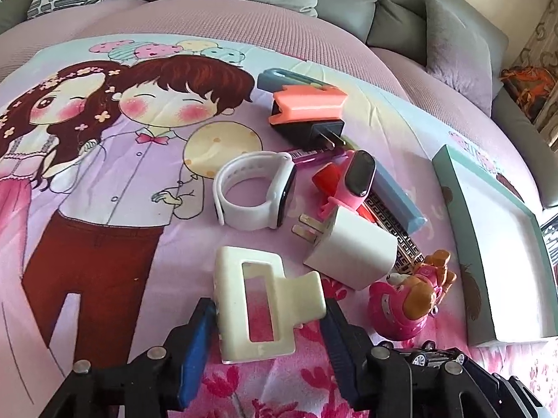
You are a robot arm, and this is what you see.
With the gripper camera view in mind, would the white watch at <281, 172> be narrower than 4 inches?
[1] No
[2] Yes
[2]
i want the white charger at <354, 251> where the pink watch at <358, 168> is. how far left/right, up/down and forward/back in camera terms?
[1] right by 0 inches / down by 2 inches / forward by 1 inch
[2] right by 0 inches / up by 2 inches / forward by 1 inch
[2]
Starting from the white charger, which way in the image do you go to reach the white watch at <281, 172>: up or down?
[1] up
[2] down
[1]
